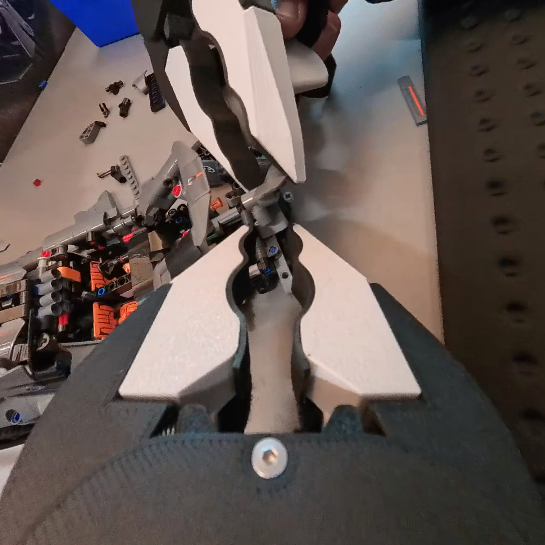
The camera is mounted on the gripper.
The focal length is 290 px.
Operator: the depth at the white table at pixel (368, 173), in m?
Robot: The camera is separated from the white table at pixel (368, 173) by 0.198 m.
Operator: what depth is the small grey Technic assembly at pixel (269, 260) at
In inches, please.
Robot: The camera sees the small grey Technic assembly at pixel (269, 260) at a depth of 6.4 in.
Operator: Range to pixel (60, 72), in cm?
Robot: The distance from the camera to pixel (60, 72) is 41.3 cm.
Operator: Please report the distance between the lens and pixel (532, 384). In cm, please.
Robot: Pixel (532, 384) appears at a camera distance of 12.1 cm.
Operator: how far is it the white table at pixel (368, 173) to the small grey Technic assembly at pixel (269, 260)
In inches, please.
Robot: In the real scene, the white table at pixel (368, 173) and the small grey Technic assembly at pixel (269, 260) are separated by 4.0 in, point to point.
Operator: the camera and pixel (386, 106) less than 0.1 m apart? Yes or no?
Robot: No.
